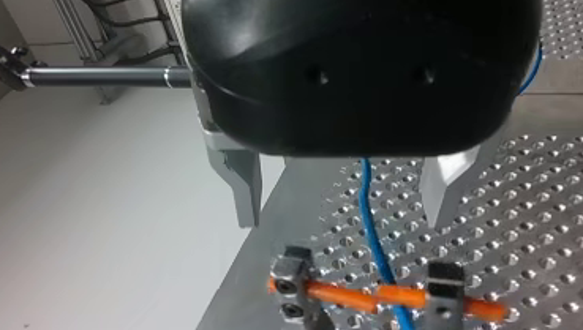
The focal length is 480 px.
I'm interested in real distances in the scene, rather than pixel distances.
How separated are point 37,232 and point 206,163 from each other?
0.577 metres

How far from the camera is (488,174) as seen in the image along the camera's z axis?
0.346 meters

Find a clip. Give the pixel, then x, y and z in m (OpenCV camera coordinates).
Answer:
[294, 273], at (0.001, 0.020, 0.085)

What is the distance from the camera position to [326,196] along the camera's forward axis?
1.183ft

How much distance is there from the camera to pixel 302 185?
14.84 inches

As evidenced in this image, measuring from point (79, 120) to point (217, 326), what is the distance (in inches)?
81.28

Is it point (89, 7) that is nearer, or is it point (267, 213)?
point (267, 213)

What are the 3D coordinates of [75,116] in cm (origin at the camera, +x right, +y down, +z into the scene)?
(-95.6, -21.5, 218.0)

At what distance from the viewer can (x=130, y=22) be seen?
7.232 feet

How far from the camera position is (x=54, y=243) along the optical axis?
4.922 ft

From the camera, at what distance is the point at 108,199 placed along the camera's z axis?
1636 mm

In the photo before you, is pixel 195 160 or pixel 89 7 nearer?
pixel 195 160

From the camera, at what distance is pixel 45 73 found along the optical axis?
0.746 m

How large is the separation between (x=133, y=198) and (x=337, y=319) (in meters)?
1.455

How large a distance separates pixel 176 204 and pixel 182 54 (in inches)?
38.77

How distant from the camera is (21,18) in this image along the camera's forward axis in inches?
97.83

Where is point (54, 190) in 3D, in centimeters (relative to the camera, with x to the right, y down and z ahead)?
(-84.2, 9.1, 174.1)

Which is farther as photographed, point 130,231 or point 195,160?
point 195,160
